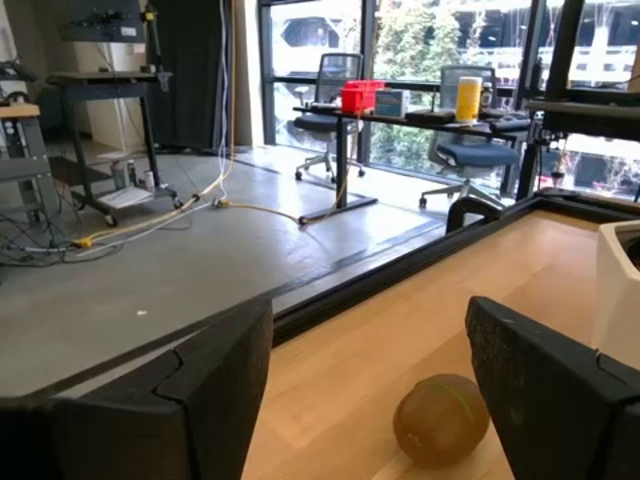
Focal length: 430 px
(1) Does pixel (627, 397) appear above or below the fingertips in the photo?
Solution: below
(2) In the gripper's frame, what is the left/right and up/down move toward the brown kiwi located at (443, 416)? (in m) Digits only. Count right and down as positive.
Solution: 0.06, 0.13
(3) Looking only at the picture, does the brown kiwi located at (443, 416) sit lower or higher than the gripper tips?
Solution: lower
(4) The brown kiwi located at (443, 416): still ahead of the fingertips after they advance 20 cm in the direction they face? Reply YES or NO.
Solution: NO
